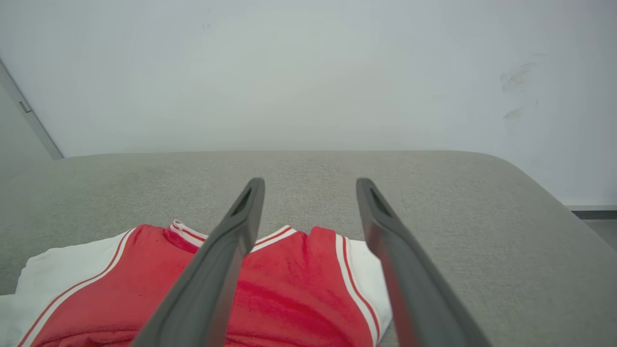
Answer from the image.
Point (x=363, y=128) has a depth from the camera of 627 millimeters.
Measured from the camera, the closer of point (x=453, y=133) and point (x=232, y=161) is point (x=232, y=161).
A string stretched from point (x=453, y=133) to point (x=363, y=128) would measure 234 millimeters.
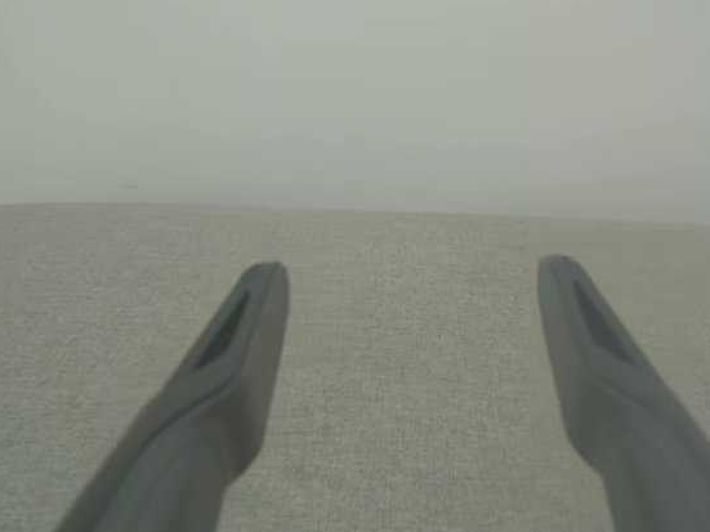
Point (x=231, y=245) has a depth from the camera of 400 millimeters.
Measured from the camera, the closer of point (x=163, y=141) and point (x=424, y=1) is point (x=424, y=1).
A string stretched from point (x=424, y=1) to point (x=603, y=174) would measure 228 millimeters.
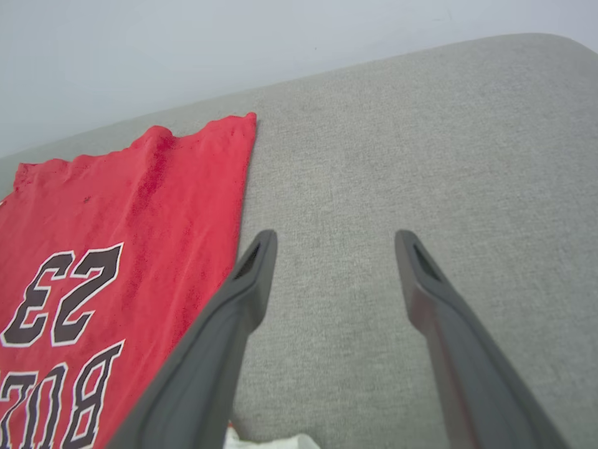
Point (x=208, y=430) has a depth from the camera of 61 millimeters.
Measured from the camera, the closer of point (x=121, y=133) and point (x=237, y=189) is point (x=237, y=189).
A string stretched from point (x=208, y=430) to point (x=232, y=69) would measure 593 millimeters.
